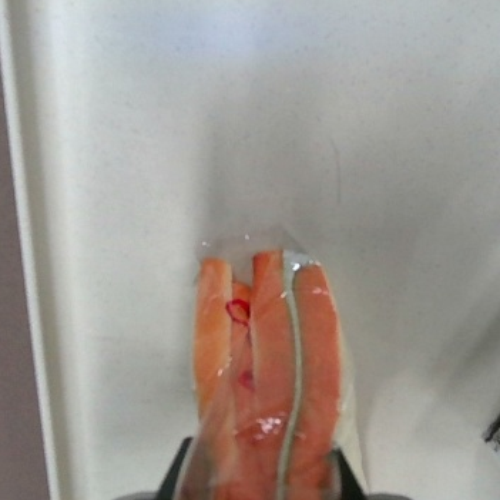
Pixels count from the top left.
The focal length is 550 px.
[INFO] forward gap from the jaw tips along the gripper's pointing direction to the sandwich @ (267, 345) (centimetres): 1.4
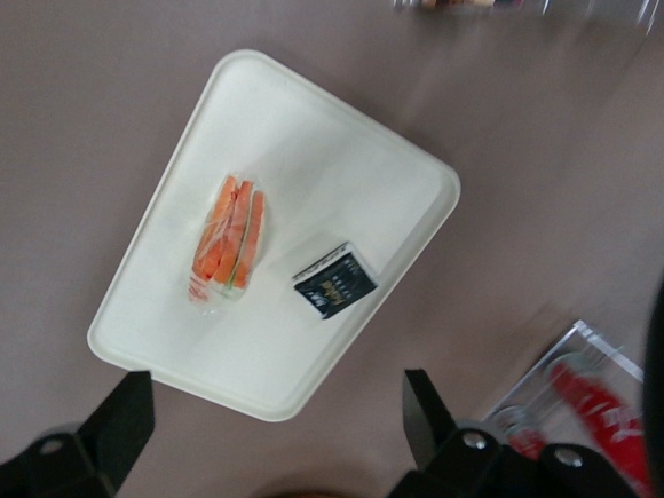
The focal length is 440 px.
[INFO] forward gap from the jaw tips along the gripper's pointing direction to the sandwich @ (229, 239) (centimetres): 22.5
